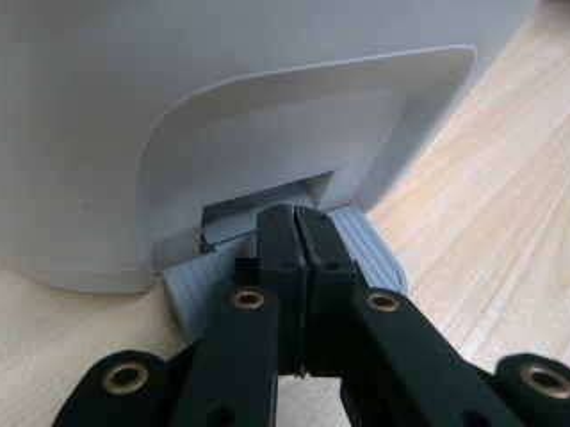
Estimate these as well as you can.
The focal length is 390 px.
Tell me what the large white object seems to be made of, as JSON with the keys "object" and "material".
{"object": "large white object", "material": "plastic"}
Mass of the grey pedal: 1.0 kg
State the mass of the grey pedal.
1.0 kg
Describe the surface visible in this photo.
It is a light surface with a wood-grain pattern.
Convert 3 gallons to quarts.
3 gallons is equal to 12 quarts.
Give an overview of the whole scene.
A black gripper with brass-coloured rings at its joints reaches toward a grey ribbed pedal at the base of a white, bin-like object. The pedal sticks out of a slot in a recessed panel. Everything is seen from above against a pale wood-grain surface.
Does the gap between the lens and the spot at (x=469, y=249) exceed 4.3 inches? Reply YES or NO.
YES
